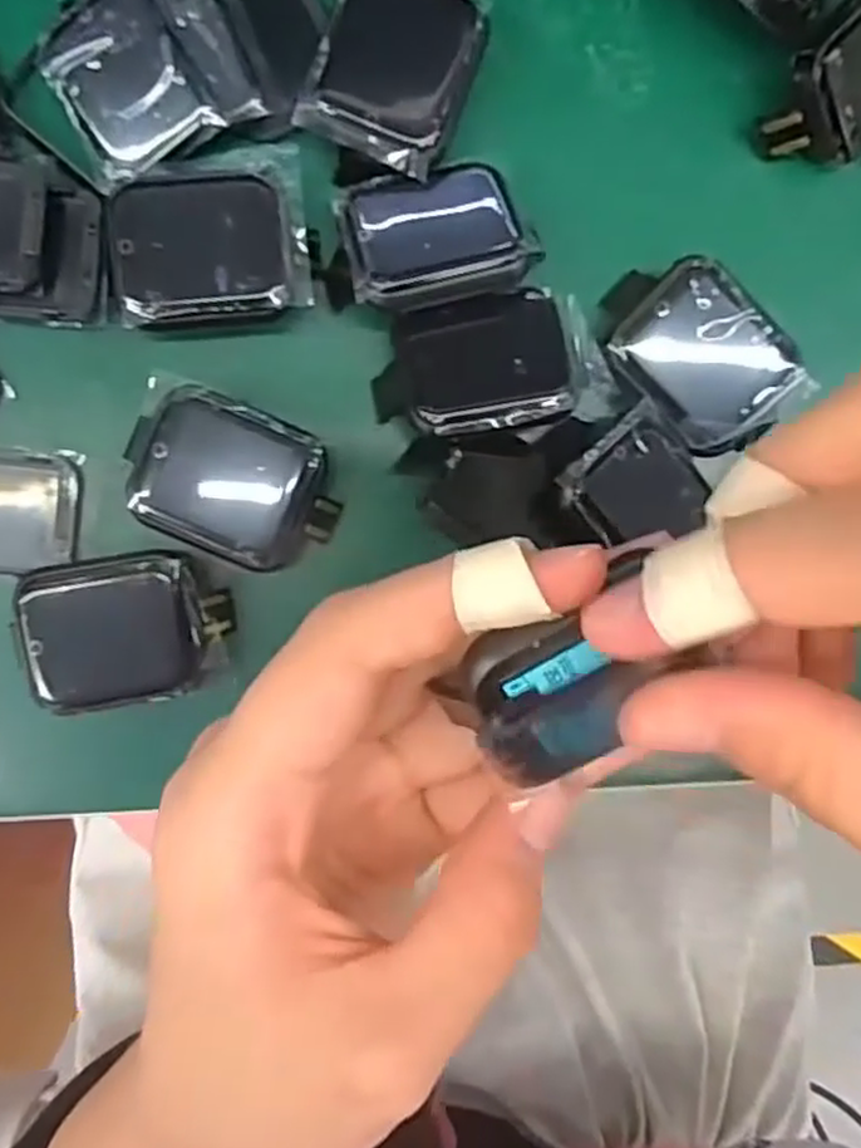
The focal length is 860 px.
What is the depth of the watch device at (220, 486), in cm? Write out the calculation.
Edge pixels: (129, 439), (336, 526)
True size: about 5.6 cm
Size in the image = sqrt((336 - 129)^2 + (526 - 439)^2) = 225 px
Distance = focal length * true size / size in the image = 860 * 5.6 / 225 = 21.4 cm
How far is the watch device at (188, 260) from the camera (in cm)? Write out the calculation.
Edge pixels: (109, 250), (288, 250)
True size: about 4.3 cm
Size in the image = 288 - 109 = 179 px
Distance = focal length * true size / size in the image = 860 * 4.3 / 179 = 20.7 cm
